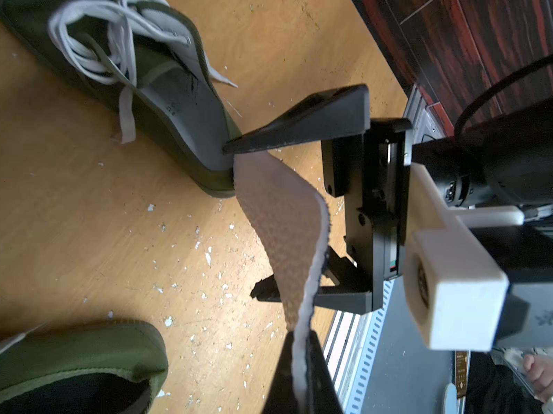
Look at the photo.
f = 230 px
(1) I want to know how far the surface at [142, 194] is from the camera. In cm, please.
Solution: approximately 26.2 cm
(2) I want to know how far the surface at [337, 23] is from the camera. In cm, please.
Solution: approximately 46.9 cm
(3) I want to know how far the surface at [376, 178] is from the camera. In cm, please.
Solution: approximately 14.9 cm
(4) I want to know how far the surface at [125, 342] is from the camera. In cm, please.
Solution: approximately 20.8 cm
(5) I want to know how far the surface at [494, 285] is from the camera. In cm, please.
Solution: approximately 6.7 cm
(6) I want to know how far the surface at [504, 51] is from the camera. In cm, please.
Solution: approximately 47.8 cm
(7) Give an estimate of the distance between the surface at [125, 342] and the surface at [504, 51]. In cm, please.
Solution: approximately 81.6 cm
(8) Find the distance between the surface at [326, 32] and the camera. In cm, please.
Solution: approximately 44.8 cm
